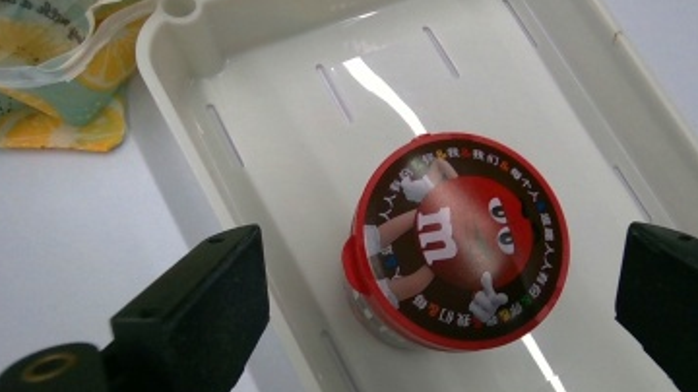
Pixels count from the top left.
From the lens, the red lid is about 0.12 metres away.
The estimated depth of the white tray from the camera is 0.21 metres.
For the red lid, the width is 0.06 metres.
